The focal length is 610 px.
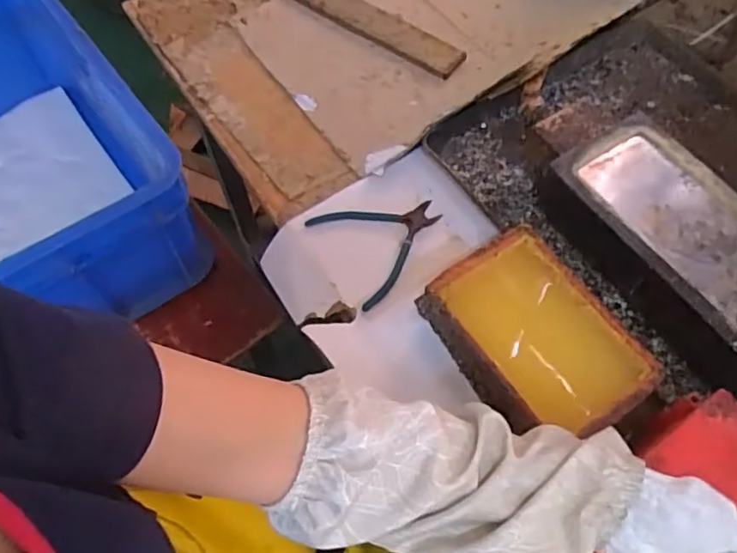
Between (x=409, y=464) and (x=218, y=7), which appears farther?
(x=218, y=7)

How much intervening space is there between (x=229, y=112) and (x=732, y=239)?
610 millimetres

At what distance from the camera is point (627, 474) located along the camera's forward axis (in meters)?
0.39

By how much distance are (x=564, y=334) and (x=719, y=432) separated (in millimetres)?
162

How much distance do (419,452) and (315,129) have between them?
533 mm

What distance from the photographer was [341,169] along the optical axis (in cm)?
75.8

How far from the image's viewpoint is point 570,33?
0.78m

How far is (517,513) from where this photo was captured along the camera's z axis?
0.38m

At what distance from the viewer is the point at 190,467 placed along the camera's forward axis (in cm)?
32.4

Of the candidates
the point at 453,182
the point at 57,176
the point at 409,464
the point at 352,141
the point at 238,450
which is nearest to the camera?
the point at 238,450

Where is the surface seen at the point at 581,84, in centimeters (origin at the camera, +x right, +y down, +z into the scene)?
(28.2, -25.4, 79.0)

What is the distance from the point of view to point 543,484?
0.38 m

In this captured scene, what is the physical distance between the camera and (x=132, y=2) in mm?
913

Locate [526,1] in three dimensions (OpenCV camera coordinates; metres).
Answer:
(0.235, -0.410, 0.892)

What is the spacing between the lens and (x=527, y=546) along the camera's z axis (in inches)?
14.80

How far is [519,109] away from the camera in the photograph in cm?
74.4

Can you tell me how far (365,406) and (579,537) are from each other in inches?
6.34

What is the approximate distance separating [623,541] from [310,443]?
21.6 centimetres

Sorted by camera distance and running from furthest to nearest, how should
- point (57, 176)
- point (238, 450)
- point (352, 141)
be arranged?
point (57, 176)
point (352, 141)
point (238, 450)

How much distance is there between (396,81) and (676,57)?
1.266ft

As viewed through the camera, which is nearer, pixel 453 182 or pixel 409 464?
pixel 409 464

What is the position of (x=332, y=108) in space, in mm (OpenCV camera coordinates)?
(-47, -223, 813)
